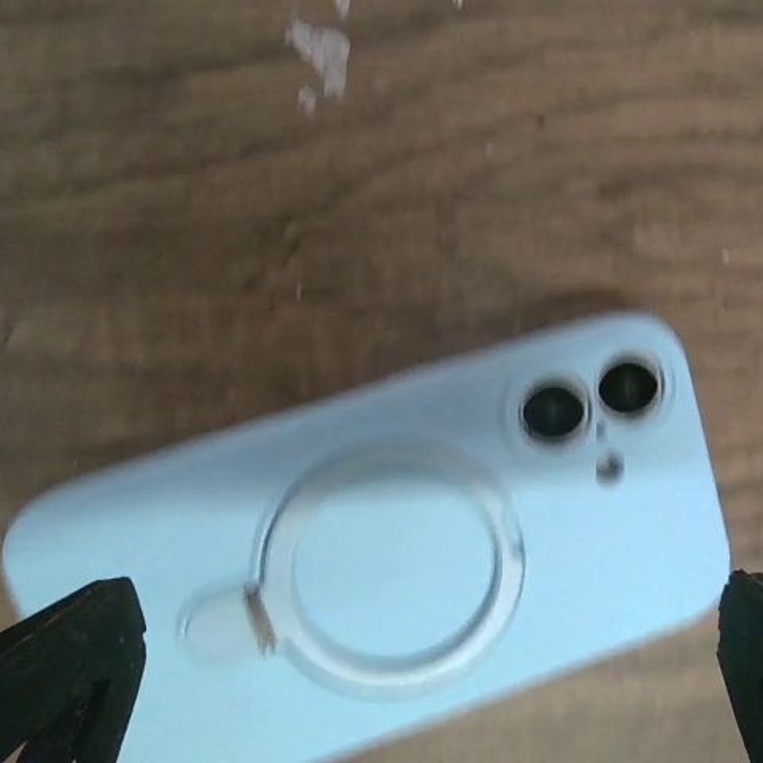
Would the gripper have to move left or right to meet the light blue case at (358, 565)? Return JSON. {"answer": "left"}
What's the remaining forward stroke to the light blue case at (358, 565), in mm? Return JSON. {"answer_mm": 33}
